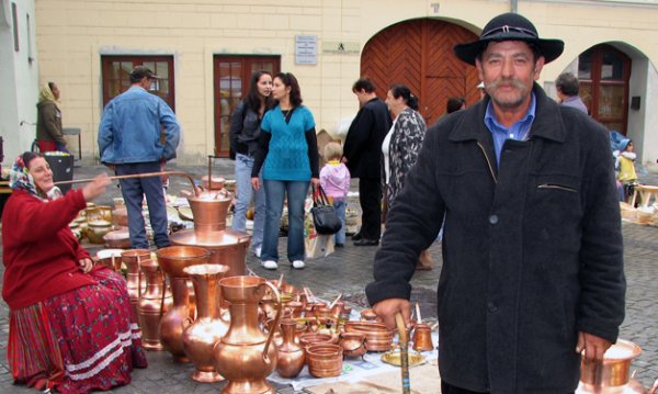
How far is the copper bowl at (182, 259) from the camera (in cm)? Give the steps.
Edges: (157, 257), (209, 257)
Real size ~ 31.5 cm
Size in pixels = 209 - 157 = 52 px
Focal length ~ 720 px
Distance = focal length * real size / size in pixels = 720 * 31.5 / 52 = 436.2 cm
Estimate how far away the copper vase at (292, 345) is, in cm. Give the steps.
Edges: (294, 319), (289, 378)
Real size ~ 36.0 cm
Size in pixels = sqrt((294 - 289)**2 + (378 - 319)**2) = 59 px
Distance = focal length * real size / size in pixels = 720 * 36.0 / 59 = 439.3 cm
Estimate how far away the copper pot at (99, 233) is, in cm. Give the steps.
Edges: (86, 228), (111, 228)
Real size ~ 29.5 cm
Size in pixels = 111 - 86 = 25 px
Distance = focal length * real size / size in pixels = 720 * 29.5 / 25 = 849.6 cm
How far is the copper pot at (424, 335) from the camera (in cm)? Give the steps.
Edges: (422, 322), (422, 351)
Real size ~ 19.8 cm
Size in pixels = 351 - 322 = 29 px
Distance = focal length * real size / size in pixels = 720 * 19.8 / 29 = 491.6 cm
